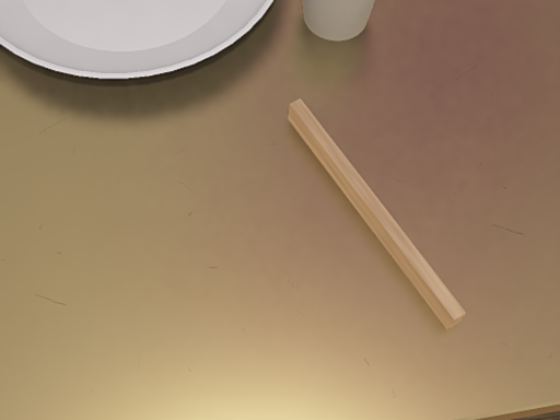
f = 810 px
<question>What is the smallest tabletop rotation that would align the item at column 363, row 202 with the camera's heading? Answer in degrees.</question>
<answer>Around 38 degrees</answer>
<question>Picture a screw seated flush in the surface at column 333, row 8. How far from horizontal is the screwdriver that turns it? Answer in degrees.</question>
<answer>Around 2 degrees</answer>
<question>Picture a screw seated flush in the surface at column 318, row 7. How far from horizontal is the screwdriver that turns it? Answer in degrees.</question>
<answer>Around 2 degrees</answer>
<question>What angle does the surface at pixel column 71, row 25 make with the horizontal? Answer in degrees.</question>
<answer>Around 0 degrees</answer>
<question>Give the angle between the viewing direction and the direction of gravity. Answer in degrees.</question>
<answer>Around 27 degrees</answer>
